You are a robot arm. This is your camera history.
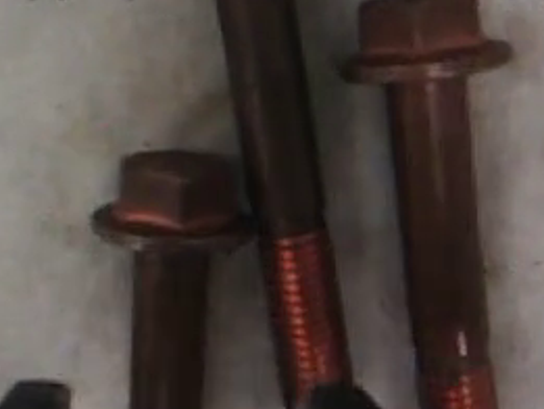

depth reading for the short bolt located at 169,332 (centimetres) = 13.1
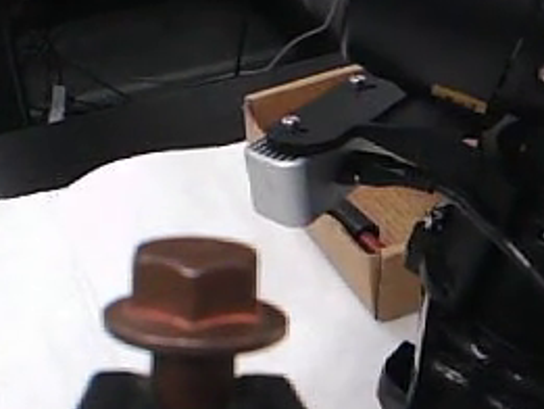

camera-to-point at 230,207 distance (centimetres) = 54.7
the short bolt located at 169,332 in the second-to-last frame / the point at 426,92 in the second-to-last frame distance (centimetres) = 4.4
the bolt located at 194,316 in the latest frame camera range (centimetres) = 10.4
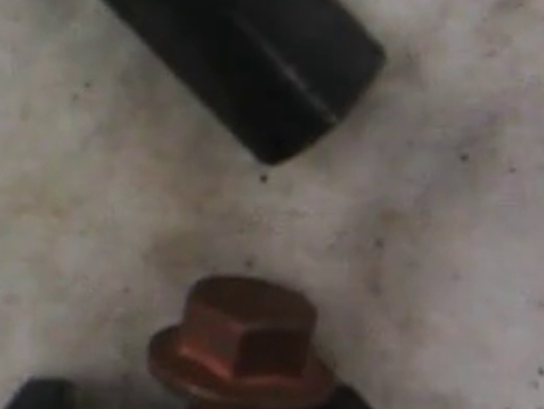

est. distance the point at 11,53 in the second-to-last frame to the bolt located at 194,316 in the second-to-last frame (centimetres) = 168.5
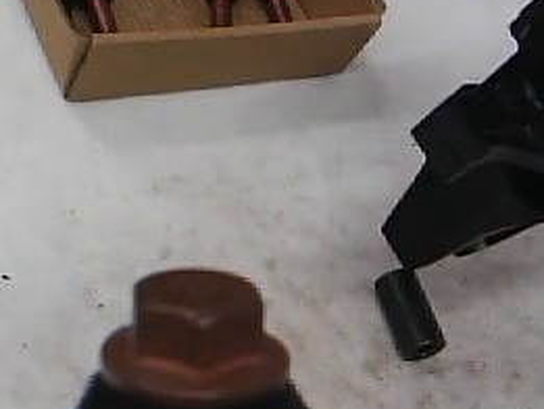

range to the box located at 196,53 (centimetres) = 43.9
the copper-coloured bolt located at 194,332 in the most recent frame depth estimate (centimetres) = 10.4
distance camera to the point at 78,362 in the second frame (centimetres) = 45.9
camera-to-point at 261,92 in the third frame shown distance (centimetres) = 10.0
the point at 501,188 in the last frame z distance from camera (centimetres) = 36.1
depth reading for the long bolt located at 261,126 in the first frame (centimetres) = 12.8
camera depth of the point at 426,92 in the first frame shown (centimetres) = 12.5
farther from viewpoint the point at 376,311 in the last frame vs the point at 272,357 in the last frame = point at 376,311 in the last frame
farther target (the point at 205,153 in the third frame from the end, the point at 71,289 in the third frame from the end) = point at 205,153 in the third frame from the end
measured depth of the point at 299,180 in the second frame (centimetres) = 31.2
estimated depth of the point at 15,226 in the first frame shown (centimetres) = 13.8
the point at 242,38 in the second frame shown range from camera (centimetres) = 219.5
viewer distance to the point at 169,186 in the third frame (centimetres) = 11.6
